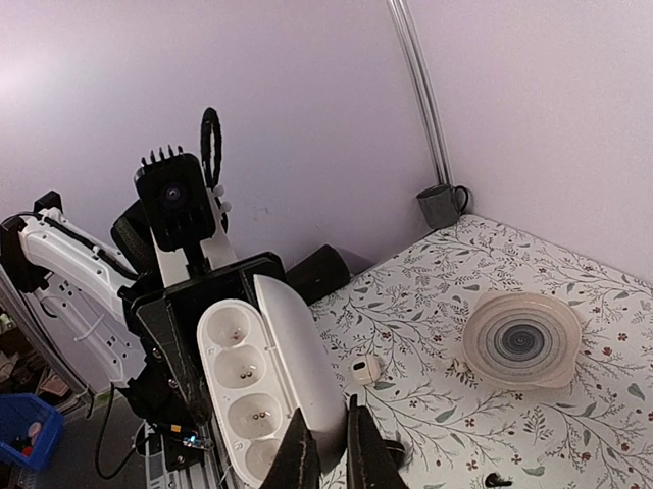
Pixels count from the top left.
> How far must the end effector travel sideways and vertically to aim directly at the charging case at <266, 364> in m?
Just 0.020 meters to the left and 0.010 meters up.
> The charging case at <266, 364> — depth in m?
0.101 meters from the camera.
